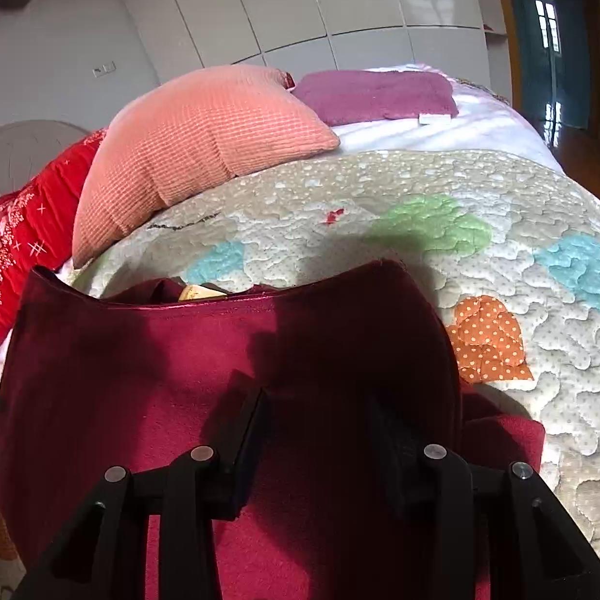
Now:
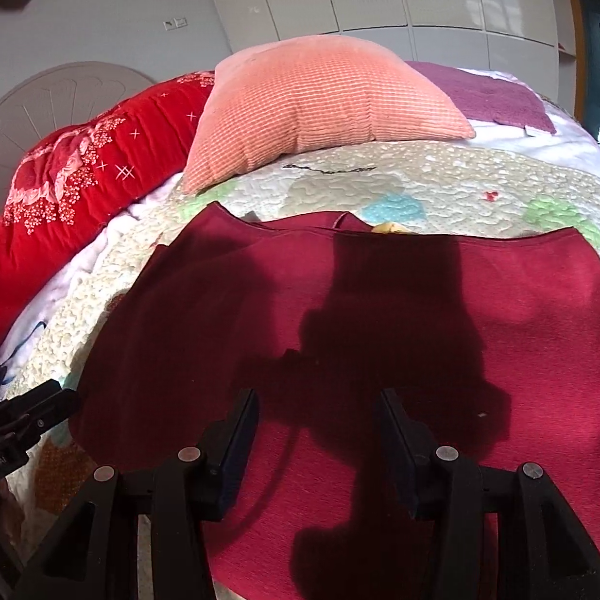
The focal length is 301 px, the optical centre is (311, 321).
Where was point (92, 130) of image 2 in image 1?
[10, 207]
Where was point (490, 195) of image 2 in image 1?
[333, 215]
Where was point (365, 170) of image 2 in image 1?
[210, 218]
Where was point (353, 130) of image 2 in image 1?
[208, 173]
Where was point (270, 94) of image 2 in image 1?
[124, 158]
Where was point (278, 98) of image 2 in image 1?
[129, 161]
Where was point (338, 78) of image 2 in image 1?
[181, 124]
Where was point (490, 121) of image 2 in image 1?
[379, 119]
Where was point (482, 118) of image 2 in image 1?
[369, 119]
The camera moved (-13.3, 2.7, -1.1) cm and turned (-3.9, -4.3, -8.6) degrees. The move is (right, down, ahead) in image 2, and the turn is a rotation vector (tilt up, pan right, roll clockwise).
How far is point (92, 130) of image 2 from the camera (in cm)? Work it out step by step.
Match in image 1: (10, 207)
Lens distortion: too large to triangulate
Estimated depth ≈ 39.6 cm
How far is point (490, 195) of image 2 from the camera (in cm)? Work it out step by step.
Match in image 1: (333, 215)
Lens distortion: too large to triangulate
Estimated depth ≈ 24.8 cm
